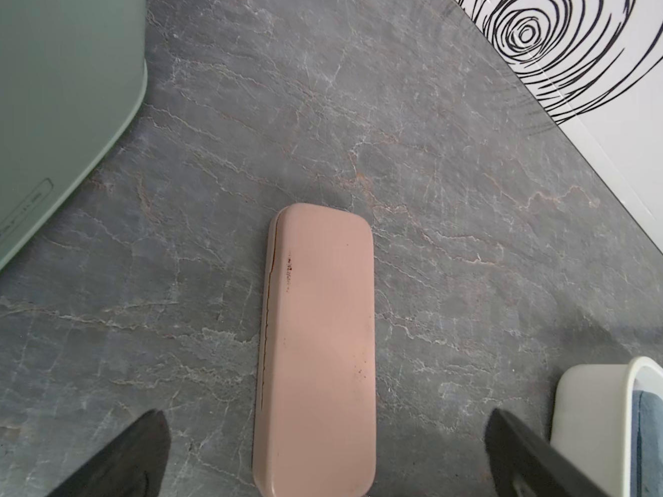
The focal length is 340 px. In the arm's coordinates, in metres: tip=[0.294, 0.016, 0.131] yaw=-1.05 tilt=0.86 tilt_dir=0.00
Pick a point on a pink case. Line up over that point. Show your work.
Pink case: at (313, 437)
Where the gripper would land: (222, 370)
Error right in the picture ~ 0.046 m
Error up in the picture ~ -0.032 m
Picture right, in the arm's axes = (cos(yaw), sin(yaw)) = (cos(-1.05), sin(-1.05)) = (0.498, -0.867)
Picture up, in the arm's axes = (-sin(yaw), cos(yaw)) = (0.867, 0.498)
Move = error right * picture right + error up * picture up = 0.046 * (0.498, -0.867) + (-0.032) * (0.867, 0.498) = (-0.005, -0.056) m
New position = tip + move = (0.294, 0.016) + (-0.005, -0.056) = (0.289, -0.040) m
Length of the move = sqrt((-0.005)**2 + (-0.056)**2) = 0.056 m
Lined up before moving (within 0.02 m)? 0.056 >= 0.02, so no
